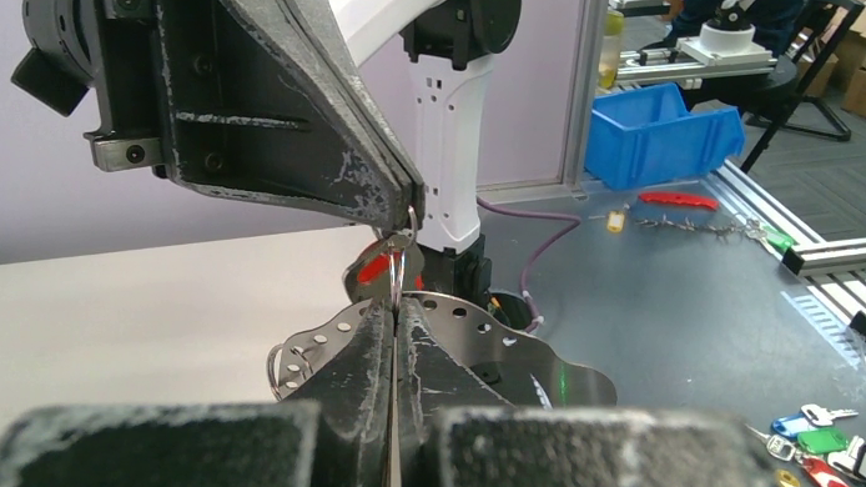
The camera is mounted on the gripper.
The answer for where the silver key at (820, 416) is vertically in the image relative to the blue bin at (658, 144) is down.
In the photo, the blue bin at (658, 144) appears, relative to the silver key, more to the left.
In image terms, the vertical direction the red key tag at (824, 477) must move to reach the blue bin at (658, 144) is up.
